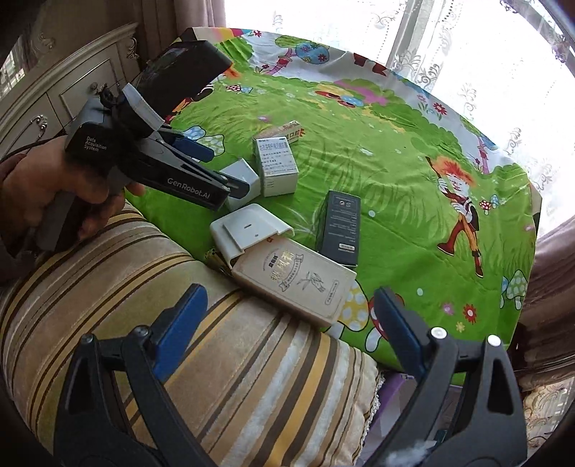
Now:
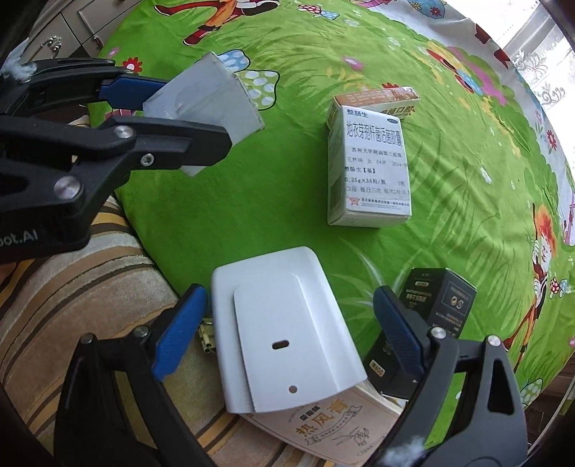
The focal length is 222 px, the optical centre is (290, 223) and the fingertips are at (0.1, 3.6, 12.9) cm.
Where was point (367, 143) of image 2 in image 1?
[270, 151]
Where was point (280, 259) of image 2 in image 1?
[242, 209]
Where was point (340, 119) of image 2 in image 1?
[256, 145]
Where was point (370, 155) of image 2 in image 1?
[272, 155]
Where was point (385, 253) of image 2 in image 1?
[301, 204]
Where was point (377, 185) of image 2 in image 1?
[278, 165]
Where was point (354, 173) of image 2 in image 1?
[265, 163]
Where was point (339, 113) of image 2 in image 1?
[256, 143]
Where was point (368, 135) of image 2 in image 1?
[270, 148]
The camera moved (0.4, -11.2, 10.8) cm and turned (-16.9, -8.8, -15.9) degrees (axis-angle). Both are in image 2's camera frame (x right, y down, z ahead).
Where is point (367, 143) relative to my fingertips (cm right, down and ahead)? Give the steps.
Match in image 1: (270, 151)
Lens distortion: small
With the camera's turn undone = (270, 151) rotated by (16.9, 8.8, 15.9) degrees = (338, 70)
Parallax in y = 70 - 143 = -73 px
Pixels from centre = 70 - 223 = -153 px
Depth = (focal length · move down - pixels from centre · move ahead) / parallax = (222 · (-11.2) - (-153) · 10.8) / (-73) = (-2486.4 - (-1652.4)) / (-73) = -834 / (-73) = 11.4 cm
Right of the camera ≈ 4.3 cm
Down from the camera ≈ -4.6 cm
From the fingertips = (right, down, depth) - fingertips = (4.3, -4.6, 11.4) - (0.1, 3.6, 12.9) = (4.2, -8.2, -1.5) cm
Between the fingers? no
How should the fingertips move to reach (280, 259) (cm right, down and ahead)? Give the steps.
Match in image 1: (242, 209)
Lens distortion: small
With the camera's turn undone = (242, 209) rotated by (16.9, 8.8, 15.9) degrees = (290, 133)
Parallax in y = 133 - 259 = -126 px
Pixels from centre = 133 - 223 = -90 px
Depth = (focal length · move down - pixels from centre · move ahead) / parallax = (222 · (-11.2) - (-90) · 10.8) / (-126) = (-2486.4 - (-972)) / (-126) = -1514.4 / (-126) = 12.0 cm
Right of the camera = (x - centre x) · depth / focal length = (280 - 290) · 12.0 / 222 = -0.5 cm
Down from the camera = (y - centre y) · depth / focal length = (259 - 223) · 12.0 / 222 = 1.9 cm
From the fingertips = (right, down, depth) - fingertips = (-0.5, 1.9, 12.0) - (0.1, 3.6, 12.9) = (-0.6, -1.7, -0.9) cm
Between the fingers? maybe
